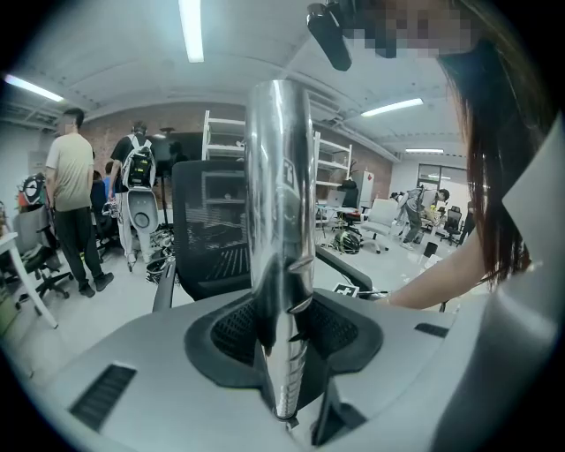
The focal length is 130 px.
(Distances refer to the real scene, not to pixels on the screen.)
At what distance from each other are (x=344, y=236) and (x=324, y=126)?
293.1 cm

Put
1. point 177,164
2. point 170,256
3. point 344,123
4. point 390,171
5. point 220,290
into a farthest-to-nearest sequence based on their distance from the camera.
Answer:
point 390,171 > point 344,123 > point 170,256 > point 220,290 > point 177,164

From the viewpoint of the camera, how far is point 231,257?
467 mm

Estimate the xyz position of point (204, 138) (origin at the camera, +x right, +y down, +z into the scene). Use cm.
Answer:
(-117.1, -129.6, 165.0)

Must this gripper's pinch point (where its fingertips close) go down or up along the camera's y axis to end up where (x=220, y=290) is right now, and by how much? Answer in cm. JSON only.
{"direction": "down", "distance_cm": 20.9}

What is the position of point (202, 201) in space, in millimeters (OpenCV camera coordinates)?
(-274, -77, 419)

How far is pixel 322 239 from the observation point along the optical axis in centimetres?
246.5

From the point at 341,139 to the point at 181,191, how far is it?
441.0cm

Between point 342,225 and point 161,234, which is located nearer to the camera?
point 161,234

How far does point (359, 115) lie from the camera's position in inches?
89.66

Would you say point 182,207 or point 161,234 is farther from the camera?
point 161,234

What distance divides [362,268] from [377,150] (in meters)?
4.759

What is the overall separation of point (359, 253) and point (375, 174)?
422.9 centimetres

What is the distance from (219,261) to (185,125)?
3010mm

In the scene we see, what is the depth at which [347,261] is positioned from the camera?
1.811 m

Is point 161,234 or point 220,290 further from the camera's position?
point 161,234

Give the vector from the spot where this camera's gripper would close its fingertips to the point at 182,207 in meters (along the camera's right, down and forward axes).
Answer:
(-0.333, -0.109, 0.267)

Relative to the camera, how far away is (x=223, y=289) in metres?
0.479

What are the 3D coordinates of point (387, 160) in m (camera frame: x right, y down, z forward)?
(4.617, -2.818, 4.693)

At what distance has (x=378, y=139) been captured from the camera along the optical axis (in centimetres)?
367.4

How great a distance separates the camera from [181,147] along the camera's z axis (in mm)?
1732

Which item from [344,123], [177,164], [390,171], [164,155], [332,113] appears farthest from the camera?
[390,171]

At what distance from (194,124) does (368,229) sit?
152.35 inches

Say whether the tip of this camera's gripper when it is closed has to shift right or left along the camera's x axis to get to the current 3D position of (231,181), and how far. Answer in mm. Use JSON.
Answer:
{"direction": "left", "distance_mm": 201}

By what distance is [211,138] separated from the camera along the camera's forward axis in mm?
2197

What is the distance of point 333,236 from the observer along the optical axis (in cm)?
268.3

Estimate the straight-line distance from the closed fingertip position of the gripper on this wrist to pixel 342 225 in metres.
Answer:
3.377
